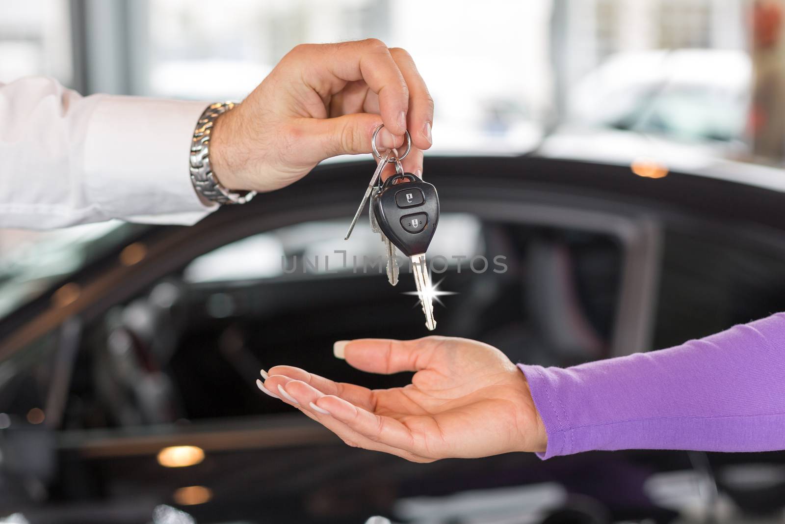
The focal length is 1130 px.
From one end to the other, the car key at (x=410, y=226) is roughly 0.093 meters.
The true width of the car key at (x=410, y=226) is 0.031 meters.
